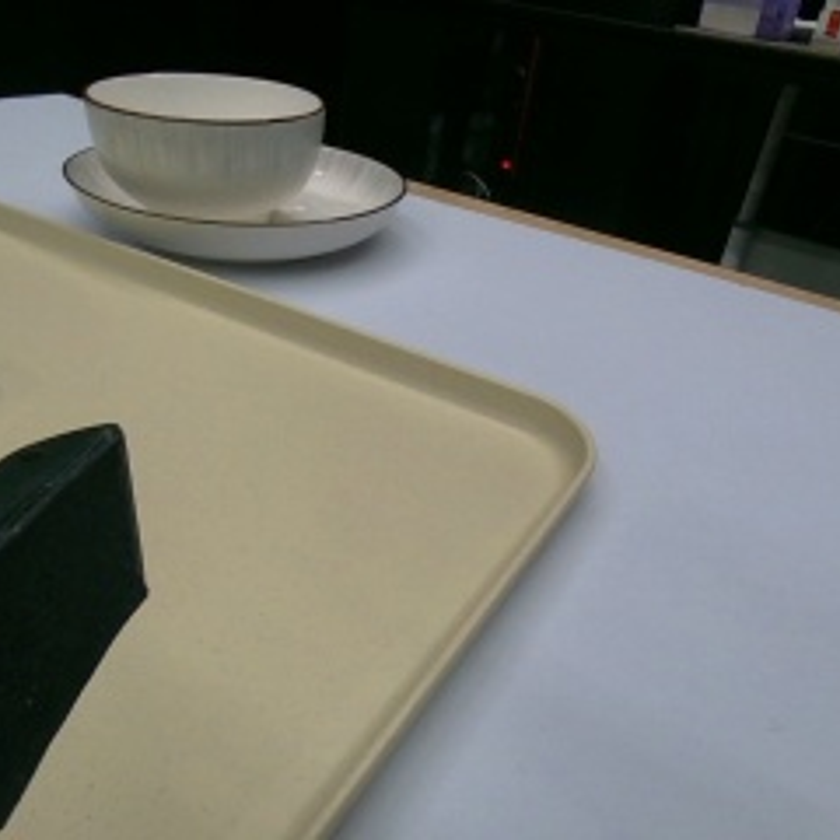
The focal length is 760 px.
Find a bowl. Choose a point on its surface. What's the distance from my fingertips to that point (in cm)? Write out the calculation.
Where the fingertips would meet: pixel (499, 463), depth: about 11.2 cm
Bowl: pixel (208, 138), depth: about 33.4 cm
Forward = object depth - fingertip depth = 33.4 - 11.2 = 22.2 cm
Right of the fingertips: about -11.1 cm
Down from the fingertips: about -13.0 cm
Total distance = sqrt(forward^2 + right^2 + down^2) = sqrt(22.2^2 + (-11.1)^2 + (-13.0)^2) = 28.0 cm
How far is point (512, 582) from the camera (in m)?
0.19
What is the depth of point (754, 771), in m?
0.17
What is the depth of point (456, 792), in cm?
15.4
